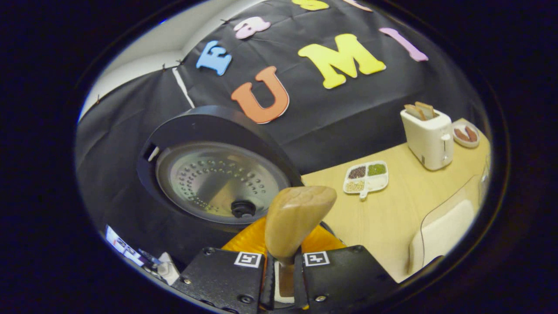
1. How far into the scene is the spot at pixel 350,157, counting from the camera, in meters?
Approximately 0.657 m.
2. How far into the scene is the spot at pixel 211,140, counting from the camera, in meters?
Approximately 0.117 m.
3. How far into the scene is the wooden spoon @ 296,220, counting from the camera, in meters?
Approximately 0.068 m.
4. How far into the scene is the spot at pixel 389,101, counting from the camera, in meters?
Approximately 0.462 m.
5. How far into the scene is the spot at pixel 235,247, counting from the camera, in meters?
Approximately 0.082 m.
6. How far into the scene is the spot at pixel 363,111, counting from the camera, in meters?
Approximately 0.545 m.
